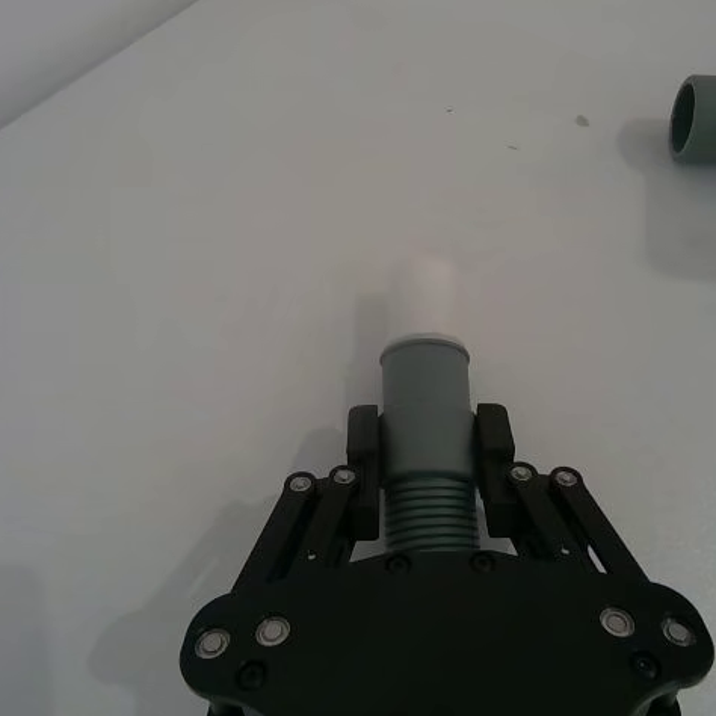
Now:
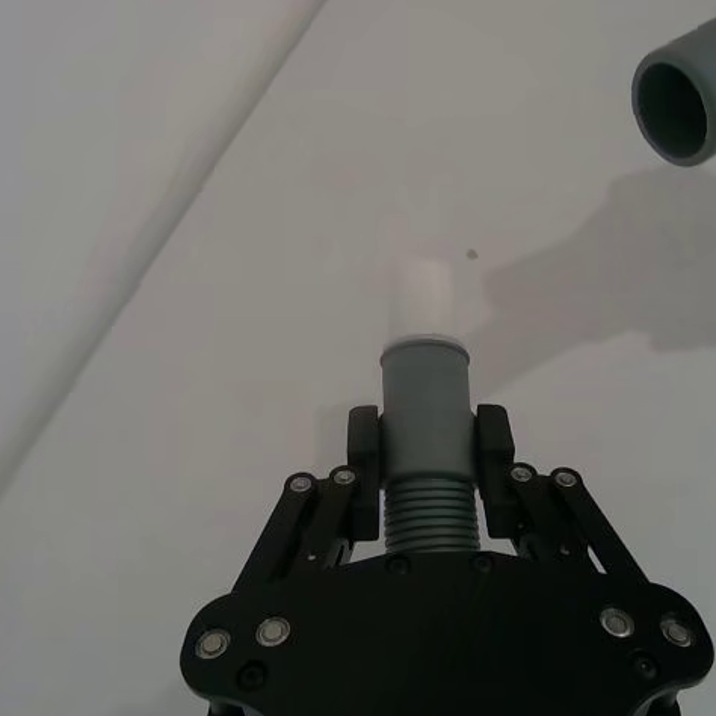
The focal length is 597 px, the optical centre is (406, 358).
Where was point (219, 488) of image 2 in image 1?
[217, 270]
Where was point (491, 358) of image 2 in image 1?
[596, 237]
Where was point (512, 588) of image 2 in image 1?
on the gripper
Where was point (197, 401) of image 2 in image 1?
[219, 167]
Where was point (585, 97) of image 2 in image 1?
out of view
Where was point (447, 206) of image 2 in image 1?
[582, 70]
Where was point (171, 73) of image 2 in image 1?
out of view
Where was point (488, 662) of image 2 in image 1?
on the gripper
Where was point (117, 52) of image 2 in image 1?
out of view
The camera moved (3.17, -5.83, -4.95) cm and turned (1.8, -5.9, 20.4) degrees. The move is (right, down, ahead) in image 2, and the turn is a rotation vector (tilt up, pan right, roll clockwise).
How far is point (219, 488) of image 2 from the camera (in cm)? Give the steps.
Match in image 1: (217, 270)
Lens distortion: small
Without the rotation = (217, 270) rotated by (-1.8, 5.9, -20.4) degrees = (267, 349)
Disparity in y = 349 - 488 = -139 px
Pixels from centre = 349 - 358 = -9 px
Depth = (focal length * move down - pixels from centre * move ahead) / disparity = (597 * (-5.83) - (-9) * (-4.95)) / (-139) = (-3480.51 - 44.55) / (-139) = -3525.06 / (-139) = 25.4 cm
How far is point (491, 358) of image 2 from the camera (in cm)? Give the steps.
Match in image 1: (596, 237)
Lens distortion: small
Without the rotation = (596, 237) rotated by (-1.8, 5.9, -20.4) degrees = (610, 181)
Disparity in y = 181 - 358 = -177 px
Pixels from centre = 181 - 358 = -177 px
Depth = (focal length * move down - pixels from centre * move ahead) / disparity = (597 * (-5.83) - (-177) * (-4.95)) / (-177) = (-3480.51 - 876.15) / (-177) = -4356.66 / (-177) = 24.6 cm
